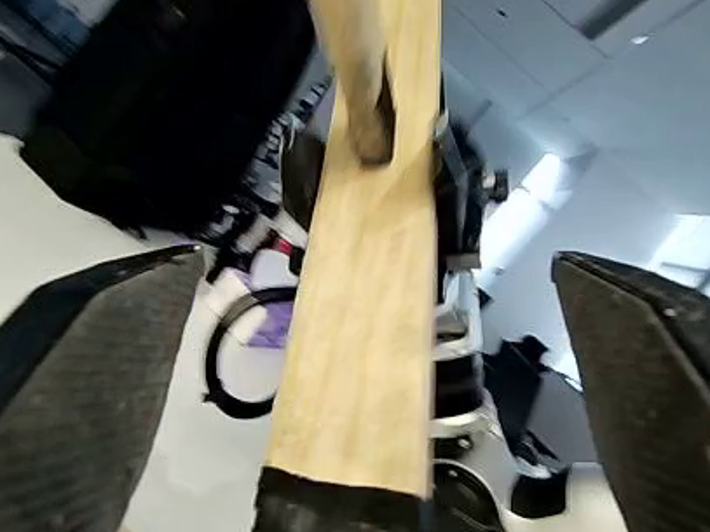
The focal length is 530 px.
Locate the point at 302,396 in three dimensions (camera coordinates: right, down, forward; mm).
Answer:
(-11, 28, 117)

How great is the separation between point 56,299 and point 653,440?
76 millimetres

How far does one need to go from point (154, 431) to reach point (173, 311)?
1.9 centimetres

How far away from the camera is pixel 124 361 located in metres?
0.076

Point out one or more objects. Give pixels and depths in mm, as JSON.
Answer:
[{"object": "cross", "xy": [358, 299], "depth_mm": 128}]

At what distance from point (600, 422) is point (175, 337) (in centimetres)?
7.2

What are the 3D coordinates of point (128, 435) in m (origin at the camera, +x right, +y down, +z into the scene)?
(-0.031, 0.024, 0.078)

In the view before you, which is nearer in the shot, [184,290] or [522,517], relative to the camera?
[184,290]

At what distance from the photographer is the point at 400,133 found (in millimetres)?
149

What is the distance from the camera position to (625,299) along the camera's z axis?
0.071 m

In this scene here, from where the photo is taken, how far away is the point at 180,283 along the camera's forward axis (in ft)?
0.311

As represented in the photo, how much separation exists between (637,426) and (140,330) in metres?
0.071

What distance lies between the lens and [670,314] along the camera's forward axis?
0.063 metres

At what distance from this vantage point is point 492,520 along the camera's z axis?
317mm

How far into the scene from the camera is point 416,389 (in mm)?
115

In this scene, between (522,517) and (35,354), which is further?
(522,517)

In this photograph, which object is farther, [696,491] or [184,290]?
[184,290]

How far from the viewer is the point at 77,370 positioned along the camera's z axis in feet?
0.215
